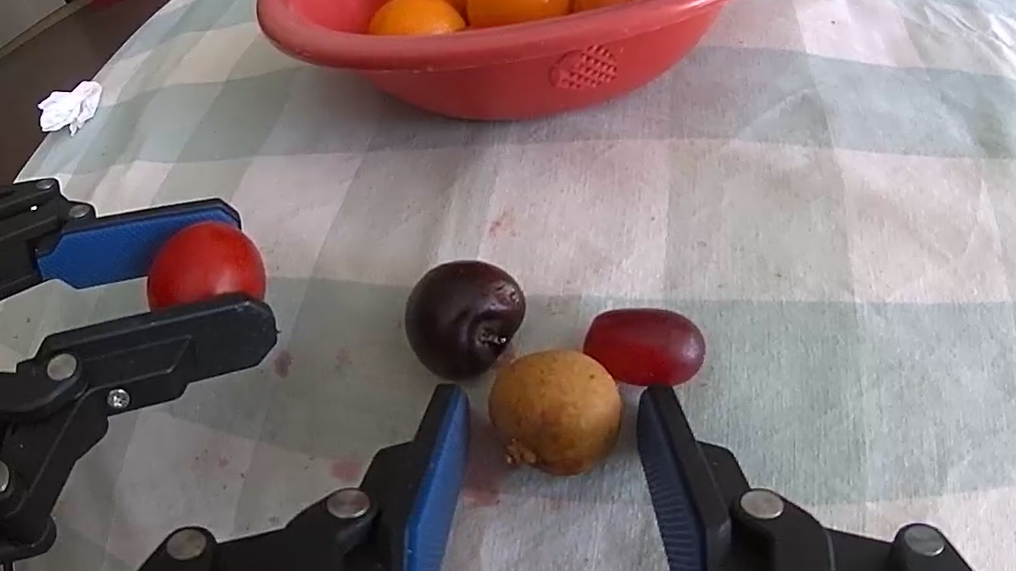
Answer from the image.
Explaining to a person looking back at the camera: is the red grape-like fruit @ (646, 345) on their left or right relative to the tomato @ (204, 264)?
left

If the image were flipped vertically, which would be further left, the tomato @ (204, 264) or the dark purple plum?
the tomato

If the image's left-right axis were kept as is, which side of the red grape-like fruit @ (646, 345) would the dark purple plum be on: right or left?
left

If the photo were rotated a quarter turn counterclockwise, would the pale green checked cloth @ (913, 218) end up nearer the bottom or top?
top

In a y-up frame laid over the photo, is the y component of the offset vector from the yellow-brown round fruit @ (555, 412) toward the tomato @ (204, 264) negative or positive?
positive

